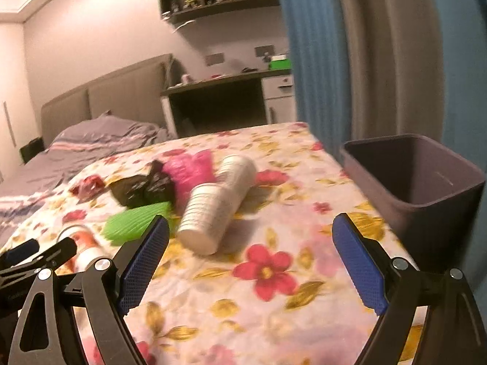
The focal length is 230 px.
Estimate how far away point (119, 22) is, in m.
1.668
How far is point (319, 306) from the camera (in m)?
0.175
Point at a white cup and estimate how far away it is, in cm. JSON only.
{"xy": [211, 213], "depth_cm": 26.6}
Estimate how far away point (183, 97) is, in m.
1.693
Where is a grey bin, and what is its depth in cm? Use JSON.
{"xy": [415, 183], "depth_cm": 43.0}
